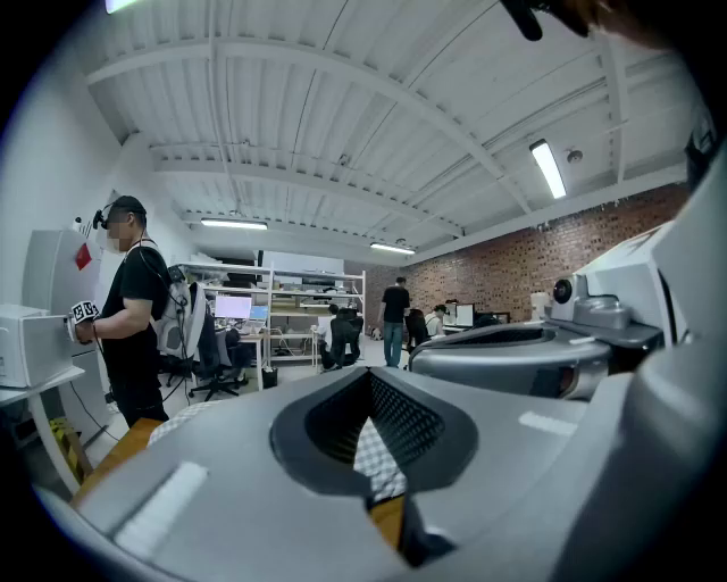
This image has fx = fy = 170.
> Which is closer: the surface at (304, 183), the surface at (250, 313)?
Comparing the surface at (304, 183) with the surface at (250, 313), the nearer to the camera is the surface at (304, 183).
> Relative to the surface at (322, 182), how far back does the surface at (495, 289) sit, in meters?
The range offset of the surface at (495, 289) beyond the surface at (322, 182) is 0.6 meters.
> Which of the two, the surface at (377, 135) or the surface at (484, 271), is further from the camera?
Between the surface at (377, 135) and the surface at (484, 271), the more distant from the lens is the surface at (484, 271).
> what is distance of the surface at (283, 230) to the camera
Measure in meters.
Looking through the camera, the surface at (283, 230) is about 3.2 meters away.
